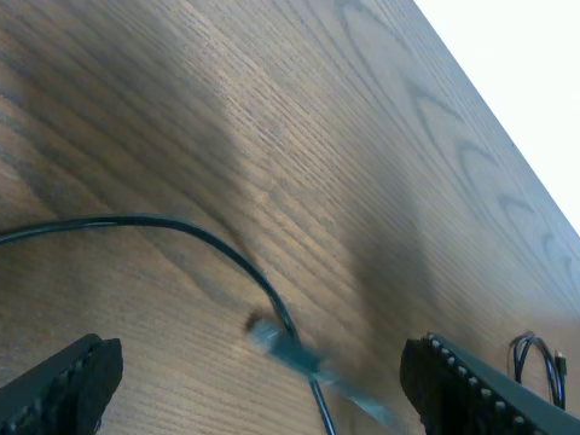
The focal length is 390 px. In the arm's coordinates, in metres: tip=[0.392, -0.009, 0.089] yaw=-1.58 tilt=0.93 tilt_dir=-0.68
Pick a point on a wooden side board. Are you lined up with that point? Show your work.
Wooden side board: pixel (279, 120)
Going straight down, the gripper lands at: (117, 333)
Error right in the image ≈ 0.089 m
Error up in the image ≈ 0.128 m
Image right, in the arm's axes = (cos(yaw), sin(yaw)) = (cos(-1.58), sin(-1.58)) = (-0.009, -1.000)
Image up, in the arm's axes = (-sin(yaw), cos(yaw)) = (1.000, -0.009)
Move = error right × image right + error up × image up = 0.089 × (-0.009, -1.000) + 0.128 × (1.000, -0.009) = (0.127, -0.090) m
Target = tip + move = (0.392, -0.009) + (0.127, -0.090) = (0.519, -0.099) m
Distance to move = √(0.127² + (-0.090)²) = 0.156 m
Lined up (within 0.02 m)? 0.156 ≥ 0.02, so no
